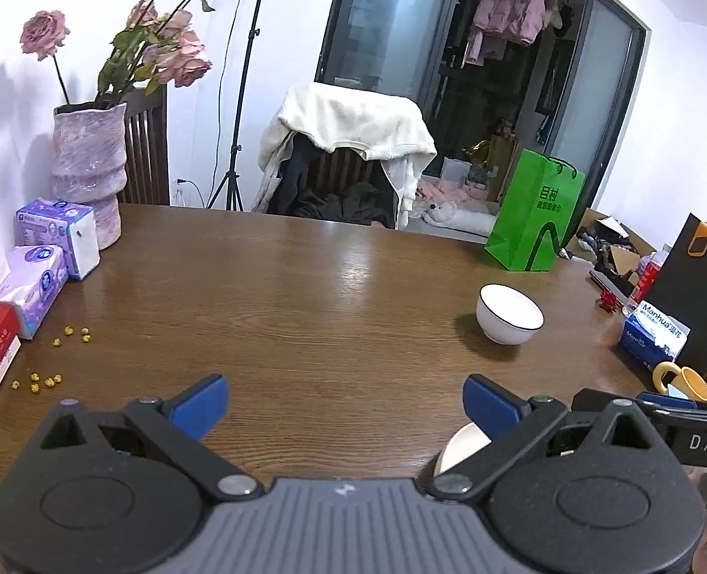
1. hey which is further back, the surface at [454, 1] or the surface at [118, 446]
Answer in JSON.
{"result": "surface at [454, 1]"}
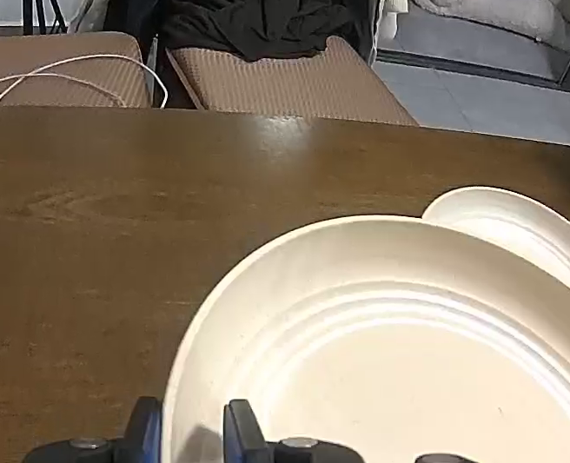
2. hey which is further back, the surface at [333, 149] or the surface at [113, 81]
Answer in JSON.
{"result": "surface at [113, 81]"}
